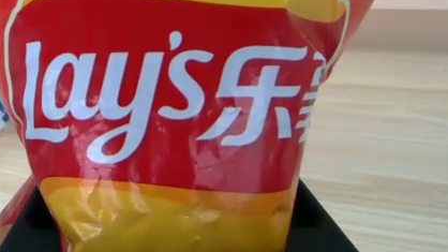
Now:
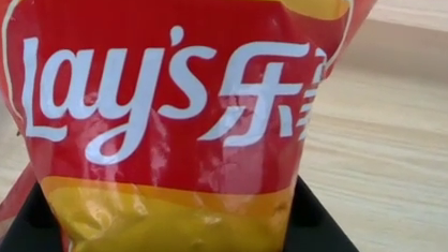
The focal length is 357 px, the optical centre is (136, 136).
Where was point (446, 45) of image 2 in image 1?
[422, 21]
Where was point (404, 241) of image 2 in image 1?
[317, 154]
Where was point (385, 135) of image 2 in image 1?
[330, 90]
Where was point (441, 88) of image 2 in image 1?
[398, 54]
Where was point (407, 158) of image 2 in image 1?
[343, 104]
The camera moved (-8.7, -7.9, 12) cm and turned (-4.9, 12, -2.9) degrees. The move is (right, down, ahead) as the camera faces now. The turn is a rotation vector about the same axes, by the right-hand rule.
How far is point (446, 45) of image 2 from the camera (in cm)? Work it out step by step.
Match in image 1: (422, 21)
Lens distortion: small
Corrected for the turn = (422, 21) rotated by (4.9, -12, 2.9) degrees = (327, 15)
Parallax in x = 327 - 446 = -119 px
Pixels from centre = 327 - 136 = 191 px
Depth = (focal length · move right - pixels from centre · move ahead) / parallax = (357 · (-8.7) - 191 · 12) / (-119) = (-3105.9 - 2292) / (-119) = -5397.9 / (-119) = 45.4 cm
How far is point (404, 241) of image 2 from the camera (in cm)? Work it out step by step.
Match in image 1: (317, 154)
Lens distortion: small
Corrected for the turn = (317, 154) rotated by (4.9, -12, 2.9) degrees = (230, 130)
Parallax in x = 230 - 404 = -174 px
Pixels from centre = 230 - 136 = 94 px
Depth = (focal length · move right - pixels from centre · move ahead) / parallax = (357 · (-8.7) - 94 · 12) / (-174) = (-3105.9 - 1128) / (-174) = -4233.9 / (-174) = 24.3 cm
